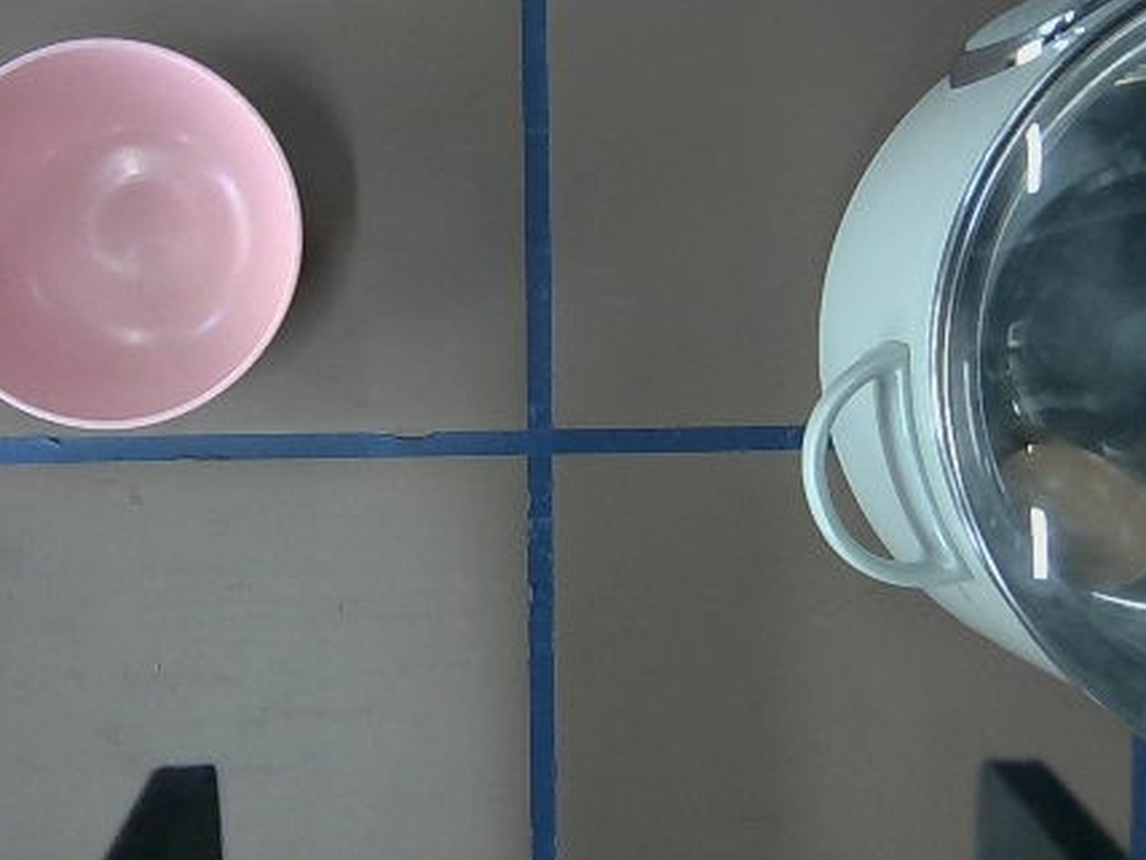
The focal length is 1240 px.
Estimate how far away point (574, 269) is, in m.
0.483
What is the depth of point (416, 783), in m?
0.490
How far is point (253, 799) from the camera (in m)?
0.489
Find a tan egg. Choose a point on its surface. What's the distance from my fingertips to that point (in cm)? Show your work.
Where the fingertips would meet: pixel (590, 792), depth ≈ 16.0 cm
Tan egg: pixel (1104, 542), depth ≈ 41.9 cm
Ahead = object depth - fingertip depth = 41.9 - 16.0 = 25.9 cm
Right of the fingertips ≈ 19.3 cm
Down from the fingertips ≈ 1.0 cm
Total distance = sqrt(ahead^2 + right^2 + down^2) = sqrt(25.9^2 + 19.3^2 + 1.0^2) = 32.3 cm
